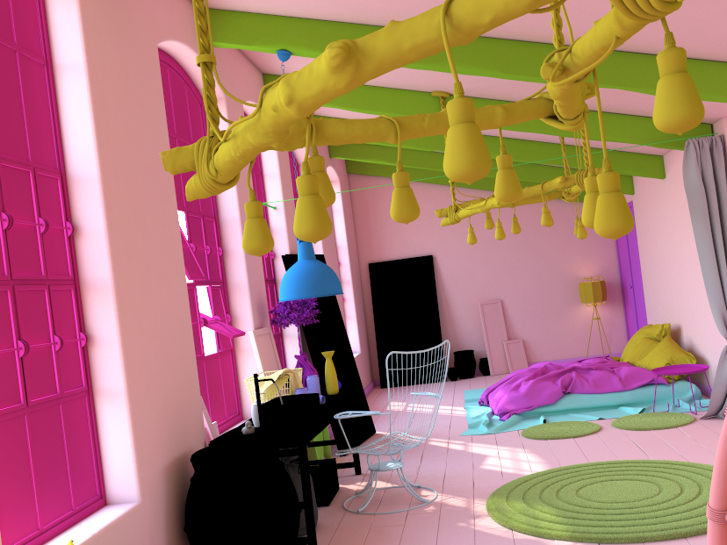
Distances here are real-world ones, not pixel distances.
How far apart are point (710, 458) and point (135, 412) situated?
4575mm

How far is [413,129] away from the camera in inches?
105

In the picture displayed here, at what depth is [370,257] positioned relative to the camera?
548 inches

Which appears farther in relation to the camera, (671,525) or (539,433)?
(539,433)

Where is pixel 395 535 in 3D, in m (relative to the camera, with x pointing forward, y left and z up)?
(5.29, -0.22, -1.81)

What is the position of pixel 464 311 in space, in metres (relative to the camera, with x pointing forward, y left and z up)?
(13.69, -1.78, -0.68)

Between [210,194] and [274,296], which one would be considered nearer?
[210,194]

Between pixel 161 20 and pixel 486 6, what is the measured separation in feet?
14.5

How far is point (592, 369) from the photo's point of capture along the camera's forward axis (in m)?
9.27

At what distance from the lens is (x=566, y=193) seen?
24.1 feet

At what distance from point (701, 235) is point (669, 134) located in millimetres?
1079

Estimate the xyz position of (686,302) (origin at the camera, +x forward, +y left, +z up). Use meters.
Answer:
(9.43, -3.95, -0.36)

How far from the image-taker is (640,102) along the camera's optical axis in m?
7.30

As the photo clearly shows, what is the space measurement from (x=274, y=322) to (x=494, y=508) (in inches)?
106

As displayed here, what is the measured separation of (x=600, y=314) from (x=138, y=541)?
10698 millimetres

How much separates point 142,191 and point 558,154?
21.2 feet

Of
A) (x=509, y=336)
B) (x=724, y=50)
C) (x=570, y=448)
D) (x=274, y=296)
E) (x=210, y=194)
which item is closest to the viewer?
(x=210, y=194)

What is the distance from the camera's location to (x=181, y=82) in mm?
6408

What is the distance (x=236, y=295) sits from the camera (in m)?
6.82

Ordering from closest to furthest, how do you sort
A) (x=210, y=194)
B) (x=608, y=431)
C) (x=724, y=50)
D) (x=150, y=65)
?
(x=210, y=194) → (x=150, y=65) → (x=724, y=50) → (x=608, y=431)

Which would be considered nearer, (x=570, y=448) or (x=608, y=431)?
(x=570, y=448)

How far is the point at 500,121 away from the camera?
274 cm

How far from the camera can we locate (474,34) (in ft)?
5.39
